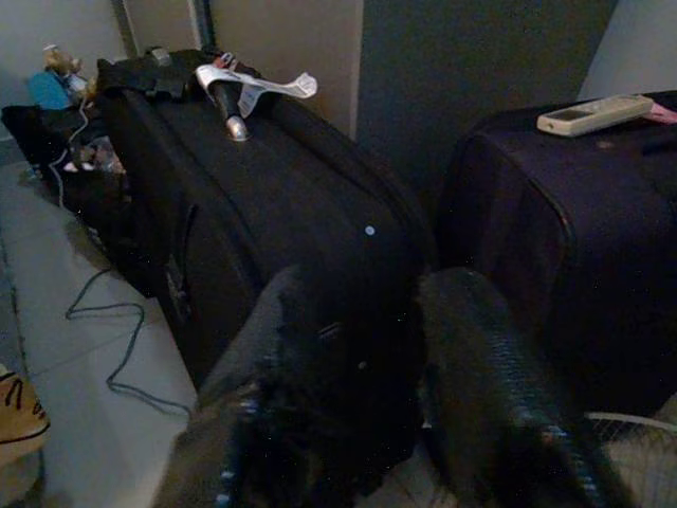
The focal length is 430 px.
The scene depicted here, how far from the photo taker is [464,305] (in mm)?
76

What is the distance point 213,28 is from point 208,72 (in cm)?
54.8

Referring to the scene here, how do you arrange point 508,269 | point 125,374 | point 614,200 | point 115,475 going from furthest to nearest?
1. point 125,374
2. point 115,475
3. point 508,269
4. point 614,200

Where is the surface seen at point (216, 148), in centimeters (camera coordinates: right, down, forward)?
(-13.1, -10.9, 46.3)

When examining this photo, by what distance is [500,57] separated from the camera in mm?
650

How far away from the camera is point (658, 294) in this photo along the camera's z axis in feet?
1.378

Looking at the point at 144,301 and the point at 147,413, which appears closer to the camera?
the point at 147,413

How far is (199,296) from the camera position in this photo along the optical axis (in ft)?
1.415

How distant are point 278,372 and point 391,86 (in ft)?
1.803

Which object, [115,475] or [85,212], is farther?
[85,212]

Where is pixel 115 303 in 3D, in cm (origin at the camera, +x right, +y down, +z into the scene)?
(-53.2, 12.8, 102.6)

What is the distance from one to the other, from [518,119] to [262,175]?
291 mm

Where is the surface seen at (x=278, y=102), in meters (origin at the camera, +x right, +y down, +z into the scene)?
(-0.074, -0.183, 0.534)

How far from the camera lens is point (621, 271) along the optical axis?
0.378 meters

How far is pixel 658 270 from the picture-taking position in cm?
39.3

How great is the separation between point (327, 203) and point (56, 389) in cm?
81.0

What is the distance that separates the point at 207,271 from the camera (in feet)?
1.301

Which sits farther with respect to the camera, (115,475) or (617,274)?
(115,475)

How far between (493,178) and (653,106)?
0.759 ft

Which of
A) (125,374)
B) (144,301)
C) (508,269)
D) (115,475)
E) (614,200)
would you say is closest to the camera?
(614,200)

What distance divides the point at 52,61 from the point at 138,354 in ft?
2.859

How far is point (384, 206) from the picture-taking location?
403mm

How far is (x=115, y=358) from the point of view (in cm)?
92.2
